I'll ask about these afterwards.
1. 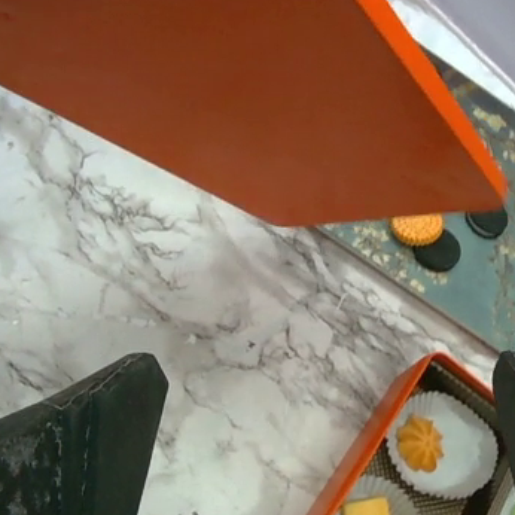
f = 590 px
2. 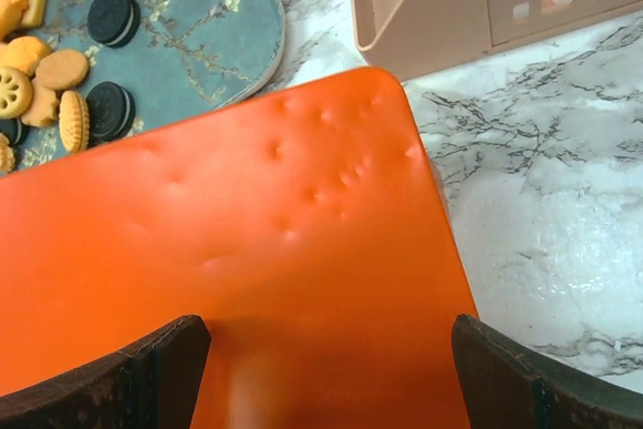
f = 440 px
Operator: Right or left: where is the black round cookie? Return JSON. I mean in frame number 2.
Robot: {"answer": "left"}
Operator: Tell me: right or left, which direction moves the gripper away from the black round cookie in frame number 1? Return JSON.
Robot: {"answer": "left"}
